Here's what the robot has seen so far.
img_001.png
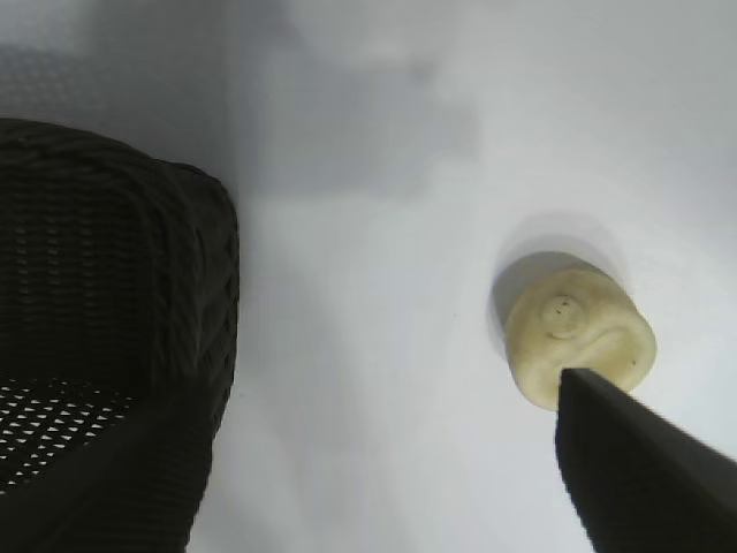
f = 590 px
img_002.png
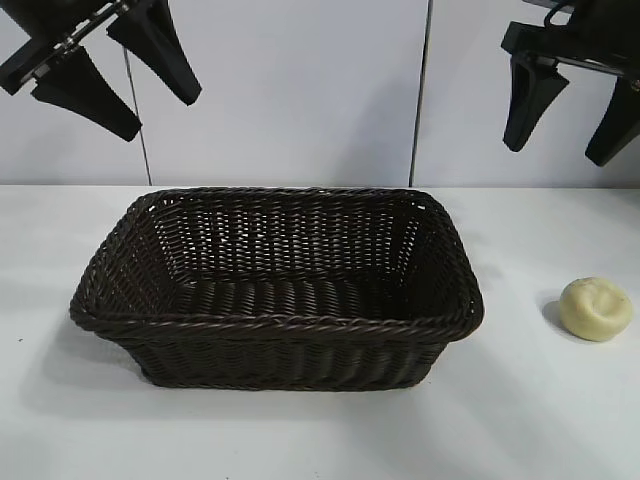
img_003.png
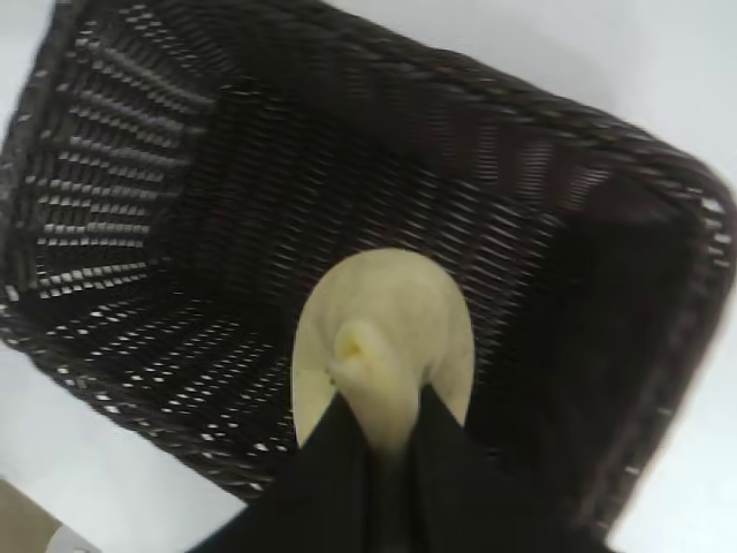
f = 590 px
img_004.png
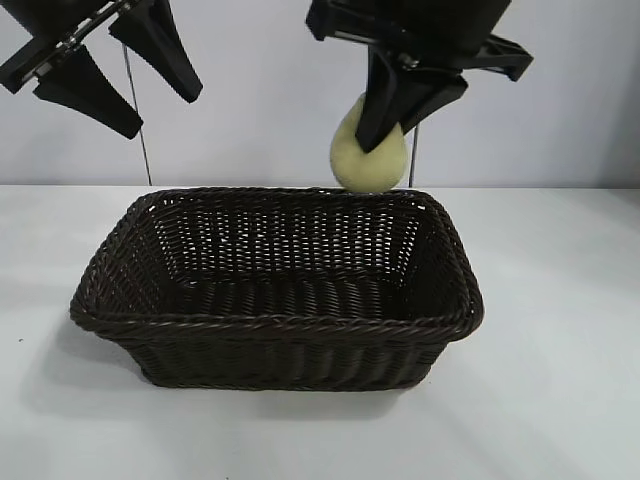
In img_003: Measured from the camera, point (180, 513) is 32.8 cm away.
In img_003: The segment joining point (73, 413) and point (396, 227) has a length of 21.5 cm.
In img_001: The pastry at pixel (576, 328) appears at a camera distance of 26.8 cm.
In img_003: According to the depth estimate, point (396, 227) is 29.1 cm from the camera.
